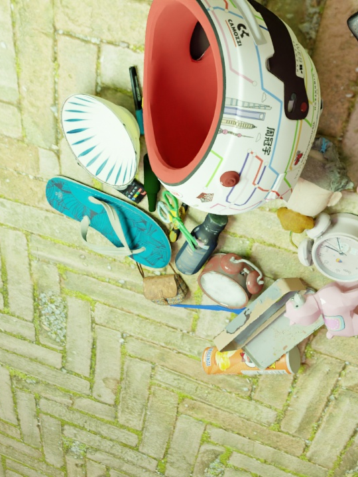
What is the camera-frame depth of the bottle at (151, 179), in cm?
112.6
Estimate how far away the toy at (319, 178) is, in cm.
97.9
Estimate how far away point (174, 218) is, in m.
1.137
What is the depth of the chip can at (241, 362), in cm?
131.6
